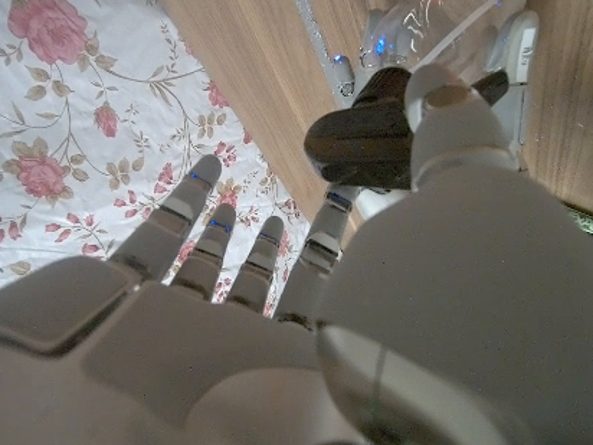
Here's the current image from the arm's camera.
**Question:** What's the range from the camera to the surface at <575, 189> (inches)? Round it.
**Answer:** ~14 in

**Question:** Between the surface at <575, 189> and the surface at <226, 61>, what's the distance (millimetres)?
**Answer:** ~467 mm

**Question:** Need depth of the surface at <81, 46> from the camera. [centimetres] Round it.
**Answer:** ~42 cm

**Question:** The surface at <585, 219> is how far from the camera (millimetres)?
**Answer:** ~376 mm

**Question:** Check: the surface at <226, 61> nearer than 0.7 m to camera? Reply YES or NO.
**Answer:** YES

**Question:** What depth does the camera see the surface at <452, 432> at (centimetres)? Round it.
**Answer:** ~4 cm

